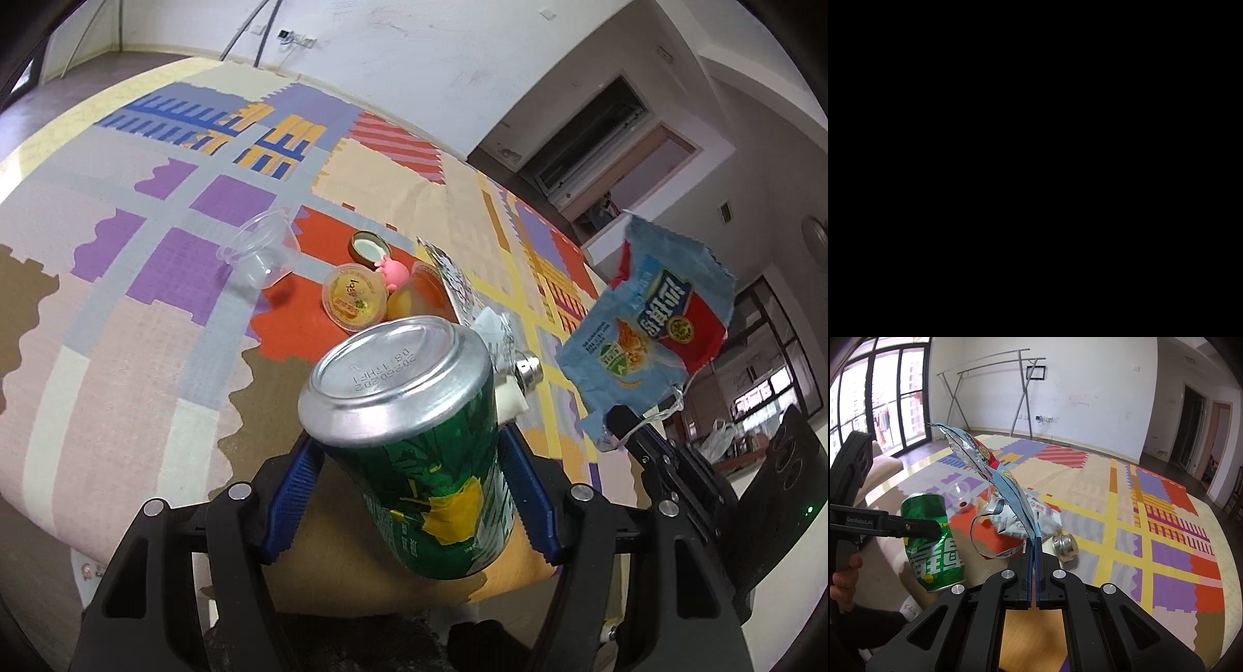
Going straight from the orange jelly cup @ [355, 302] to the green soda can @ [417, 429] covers 0.150 meters.
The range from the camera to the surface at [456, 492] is 0.088 meters.
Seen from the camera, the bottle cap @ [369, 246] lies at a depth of 0.277 meters.
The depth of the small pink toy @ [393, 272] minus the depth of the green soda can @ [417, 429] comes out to 0.178 meters.
